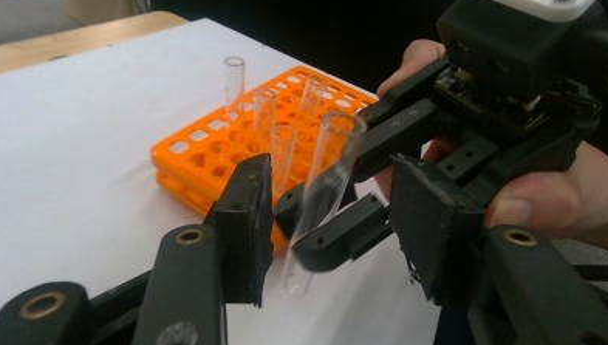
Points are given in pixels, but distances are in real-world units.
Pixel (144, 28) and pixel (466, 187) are 589 millimetres apart.
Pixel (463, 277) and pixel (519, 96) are 84 millimetres apart.
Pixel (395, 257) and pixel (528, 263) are 248 millimetres apart.
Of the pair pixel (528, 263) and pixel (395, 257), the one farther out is pixel (395, 257).
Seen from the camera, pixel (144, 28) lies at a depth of 554 millimetres.
